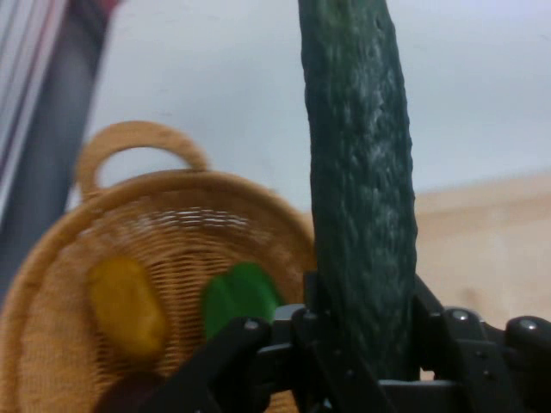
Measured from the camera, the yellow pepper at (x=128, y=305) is 40cm away.
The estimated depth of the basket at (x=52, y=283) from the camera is 43cm.
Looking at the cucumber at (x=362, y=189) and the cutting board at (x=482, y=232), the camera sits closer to the cucumber.
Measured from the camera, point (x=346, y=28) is 14cm away.
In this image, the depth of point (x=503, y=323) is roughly 42cm.
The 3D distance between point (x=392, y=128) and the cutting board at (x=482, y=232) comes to 35cm.
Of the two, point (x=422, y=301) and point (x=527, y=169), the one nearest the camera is point (x=422, y=301).
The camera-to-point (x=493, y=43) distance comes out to 54cm.
